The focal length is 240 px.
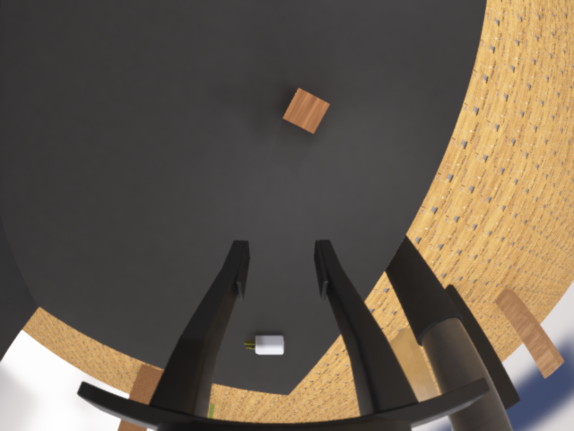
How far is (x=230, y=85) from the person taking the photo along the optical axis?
0.585ft

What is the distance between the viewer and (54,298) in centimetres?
32.8

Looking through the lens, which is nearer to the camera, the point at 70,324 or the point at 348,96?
the point at 348,96

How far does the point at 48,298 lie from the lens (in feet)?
1.088

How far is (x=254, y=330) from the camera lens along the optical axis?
12.61 inches

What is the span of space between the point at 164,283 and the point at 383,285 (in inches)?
50.54

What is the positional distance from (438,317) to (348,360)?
1.753 m

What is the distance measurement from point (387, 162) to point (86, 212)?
35.4 cm

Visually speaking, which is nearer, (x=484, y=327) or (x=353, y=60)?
(x=353, y=60)

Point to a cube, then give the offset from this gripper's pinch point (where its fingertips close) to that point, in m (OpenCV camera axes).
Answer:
(306, 110), offset (0.017, -0.095, 0.042)

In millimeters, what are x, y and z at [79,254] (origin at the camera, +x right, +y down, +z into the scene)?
(-314, 59, 264)

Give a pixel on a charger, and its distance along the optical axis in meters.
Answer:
(266, 344), 0.305 meters

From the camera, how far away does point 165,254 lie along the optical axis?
0.846ft

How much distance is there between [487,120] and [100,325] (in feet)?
5.308

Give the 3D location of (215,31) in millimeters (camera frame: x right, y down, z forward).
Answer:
(-60, -155, 155)

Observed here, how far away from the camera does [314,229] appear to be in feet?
0.792

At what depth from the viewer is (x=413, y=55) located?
0.161 m

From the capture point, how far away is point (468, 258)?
1.217 meters
